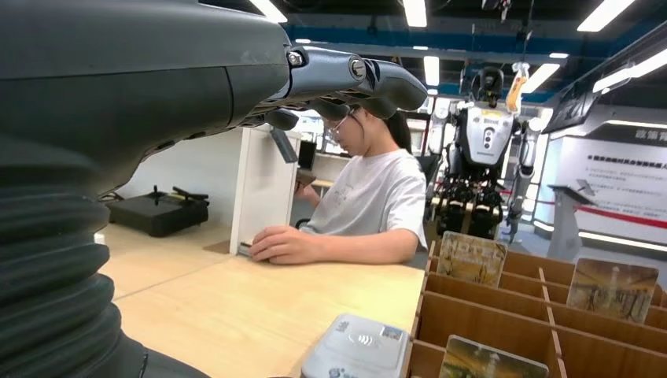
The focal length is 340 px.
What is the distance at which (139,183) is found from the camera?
829 mm

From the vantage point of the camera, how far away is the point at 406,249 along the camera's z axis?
2.342 ft

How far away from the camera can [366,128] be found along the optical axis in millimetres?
975
